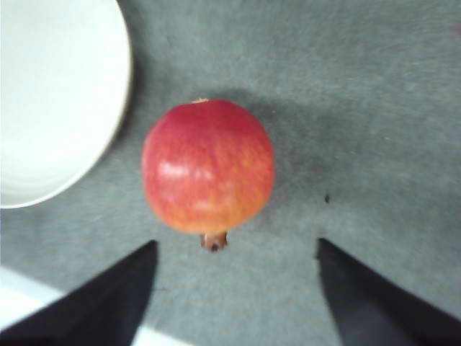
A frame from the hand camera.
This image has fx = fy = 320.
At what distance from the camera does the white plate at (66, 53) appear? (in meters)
0.264 meters
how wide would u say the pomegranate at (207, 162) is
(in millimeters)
77 millimeters
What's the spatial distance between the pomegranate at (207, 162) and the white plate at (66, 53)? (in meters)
0.186 meters
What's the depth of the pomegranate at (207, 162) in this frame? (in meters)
0.158 meters
